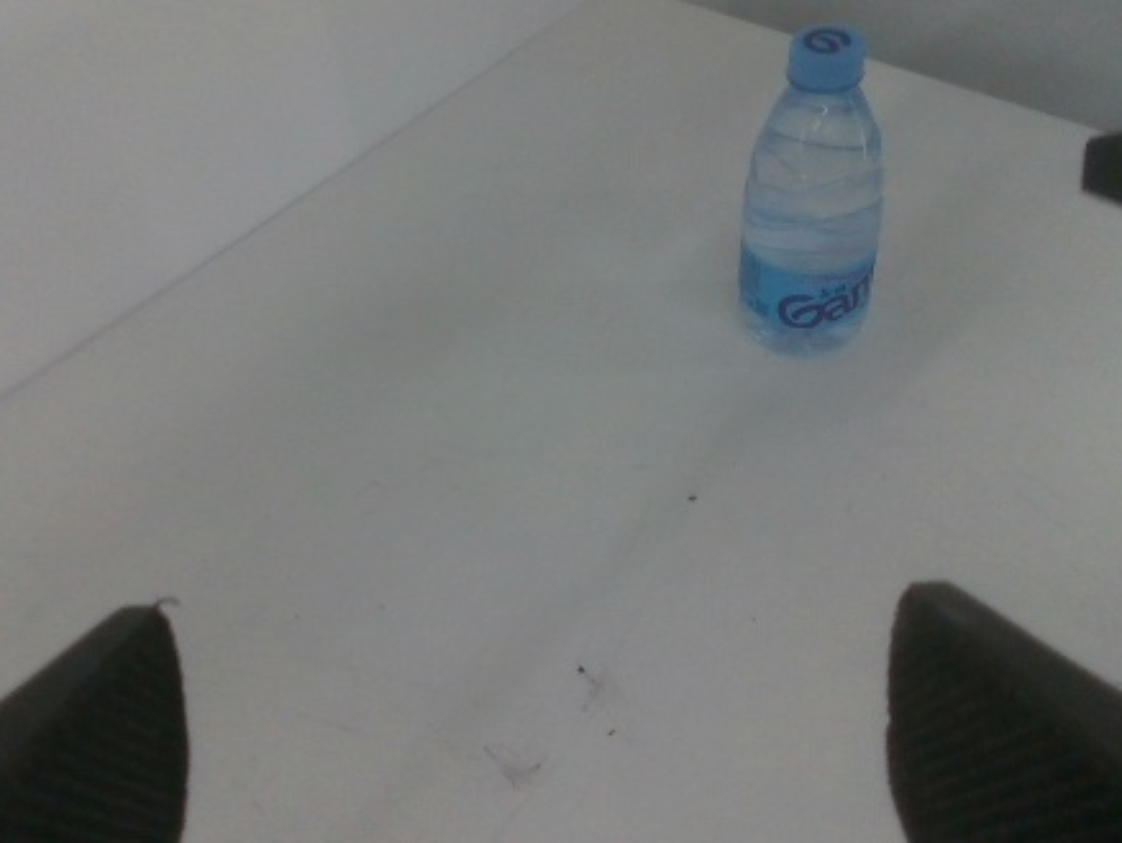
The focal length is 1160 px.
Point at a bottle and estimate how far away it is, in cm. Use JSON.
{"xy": [810, 237], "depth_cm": 52.4}
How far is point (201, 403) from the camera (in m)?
0.640
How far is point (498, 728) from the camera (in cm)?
47.5
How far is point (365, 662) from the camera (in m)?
0.506
